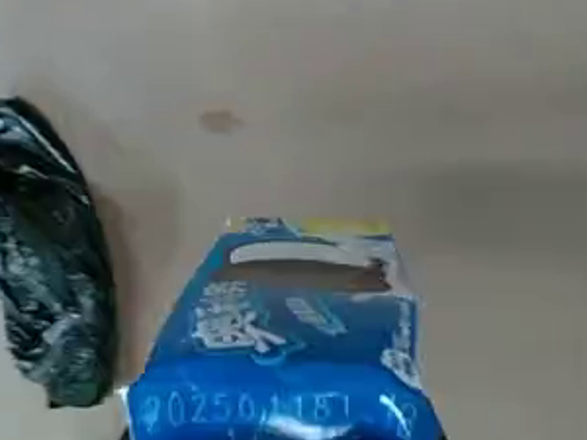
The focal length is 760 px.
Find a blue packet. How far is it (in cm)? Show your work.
Location: (286, 429)
Edge pixels: (130, 421), (437, 421)
Apparent size = 437 - 130 = 307 px
Real size ≈ 5.1 cm
Depth = focal length · real size / apparent size = 760 · 5.1 / 307 = 12.6 cm
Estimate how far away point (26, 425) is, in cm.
116.1
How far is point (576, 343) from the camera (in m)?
0.549
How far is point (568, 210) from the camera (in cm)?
52.6
